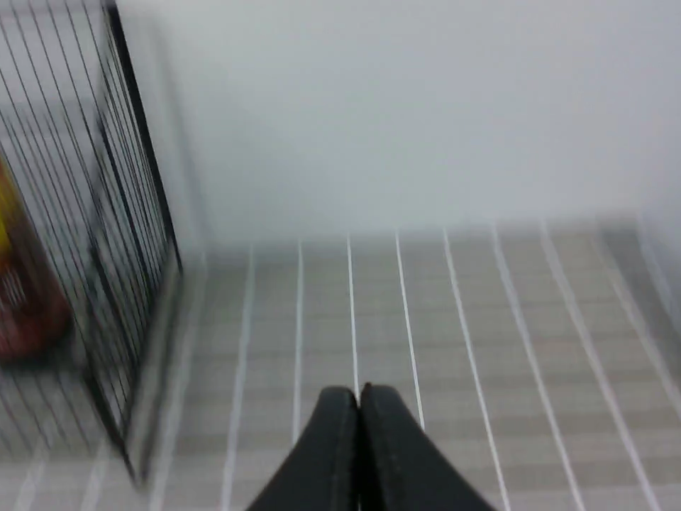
| distance camera to the spot at (444, 258) (m) | 0.650 |
| camera range to the spot at (547, 257) (m) | 0.639 |
| depth reading for the spot at (440, 253) (m) | 0.658 |
